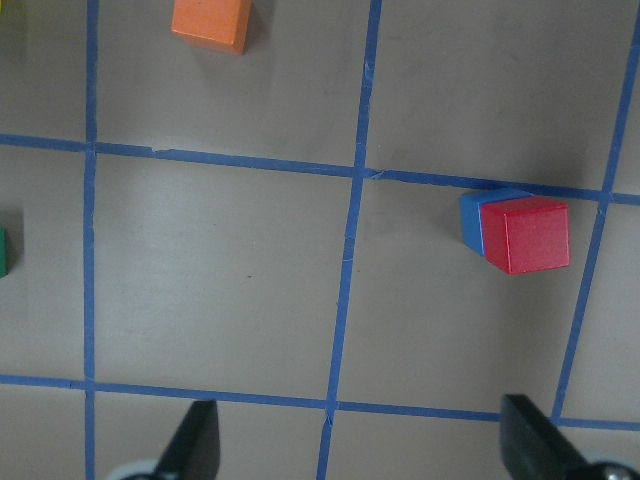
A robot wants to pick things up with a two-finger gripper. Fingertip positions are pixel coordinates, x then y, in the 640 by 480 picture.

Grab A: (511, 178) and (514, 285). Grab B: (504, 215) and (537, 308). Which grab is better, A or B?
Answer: A

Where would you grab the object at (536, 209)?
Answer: [[514, 185], [520, 277]]

